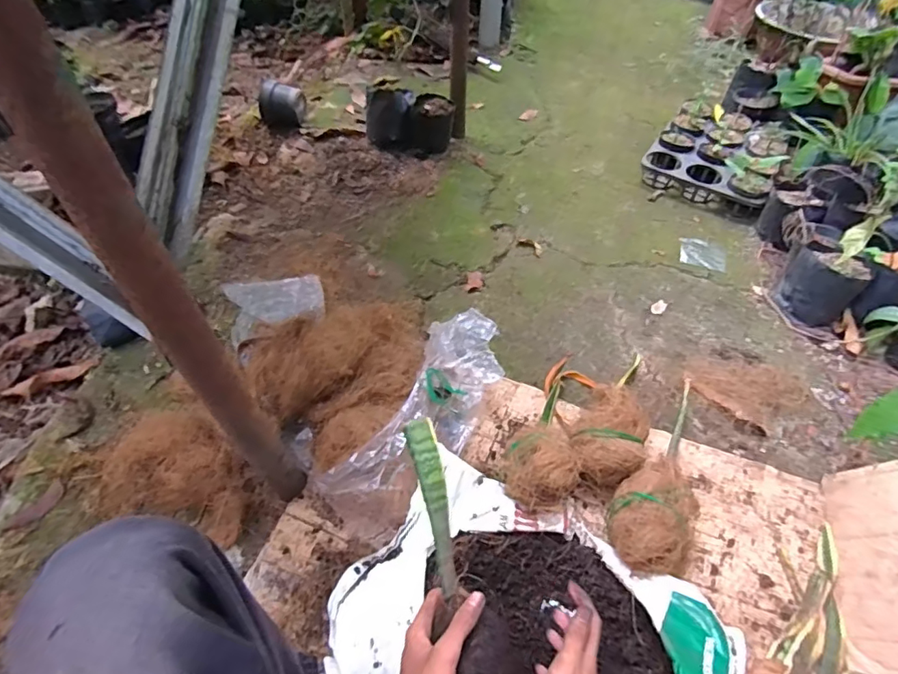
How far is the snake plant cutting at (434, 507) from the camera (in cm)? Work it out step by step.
Endpoints: (415, 419), (457, 593)
Physical size ≈ 18.3 cm
Size in the image = √((457 − 415)² + (593 − 419)²) = 179 px
Focal length ≈ 530 px
Depth = focal length × physical size ÷ size in the image = 530 × 18.3 ÷ 179 = 54.2 cm
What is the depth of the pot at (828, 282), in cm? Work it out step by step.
Endpoints: (838, 252), (800, 322)
Physical size ≈ 16.1 cm
Size in the image = √((838 − 800)² + (322 − 252)²) = 80 px
Depth = focal length × physical size ÷ size in the image = 530 × 16.1 ÷ 80 = 106.7 cm
